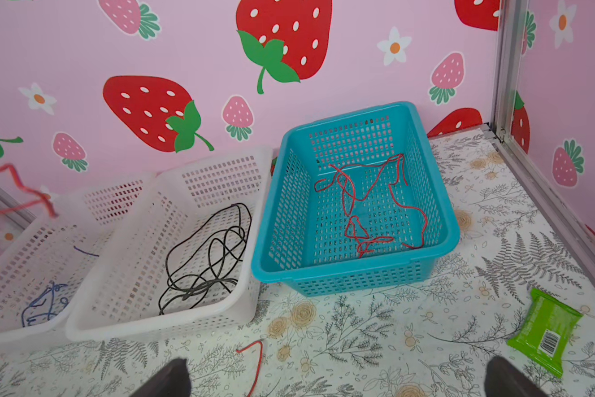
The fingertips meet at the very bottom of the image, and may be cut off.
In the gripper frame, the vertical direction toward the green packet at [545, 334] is down.
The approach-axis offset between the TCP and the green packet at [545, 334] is 18.1 centimetres.
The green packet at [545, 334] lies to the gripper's right.
